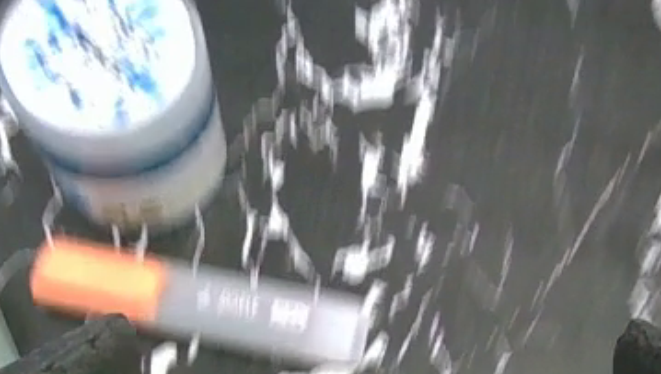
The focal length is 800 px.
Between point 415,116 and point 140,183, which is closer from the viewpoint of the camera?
point 140,183

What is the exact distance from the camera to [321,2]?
356 mm

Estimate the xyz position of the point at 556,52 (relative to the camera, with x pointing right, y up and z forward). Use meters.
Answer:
(0.099, 0.058, 0.346)

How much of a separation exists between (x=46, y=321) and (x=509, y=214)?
0.578 feet

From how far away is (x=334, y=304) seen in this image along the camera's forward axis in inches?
11.06

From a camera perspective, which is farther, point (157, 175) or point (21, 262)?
point (21, 262)

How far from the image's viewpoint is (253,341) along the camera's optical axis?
277 mm

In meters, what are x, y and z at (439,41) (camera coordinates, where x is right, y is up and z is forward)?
(0.048, 0.063, 0.347)

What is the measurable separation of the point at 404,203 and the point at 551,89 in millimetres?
85

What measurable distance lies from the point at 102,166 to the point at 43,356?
14.7 centimetres

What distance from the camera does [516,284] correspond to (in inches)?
11.66

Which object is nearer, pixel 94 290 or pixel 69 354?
pixel 69 354

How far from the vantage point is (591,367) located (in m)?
0.282

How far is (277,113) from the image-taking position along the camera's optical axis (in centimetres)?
32.9

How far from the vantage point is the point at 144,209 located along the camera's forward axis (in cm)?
28.9

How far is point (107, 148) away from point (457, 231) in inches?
5.21

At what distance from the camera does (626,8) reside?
358mm

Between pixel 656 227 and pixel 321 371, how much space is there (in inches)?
5.68

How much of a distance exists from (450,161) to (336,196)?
0.160 ft

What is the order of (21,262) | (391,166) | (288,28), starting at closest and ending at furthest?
(21,262) → (391,166) → (288,28)

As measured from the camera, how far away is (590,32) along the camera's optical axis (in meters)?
0.351

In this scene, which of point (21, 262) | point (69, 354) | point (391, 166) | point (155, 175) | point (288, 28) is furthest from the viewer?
point (288, 28)

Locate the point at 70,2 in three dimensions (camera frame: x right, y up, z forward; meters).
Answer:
(-0.081, 0.057, 0.260)
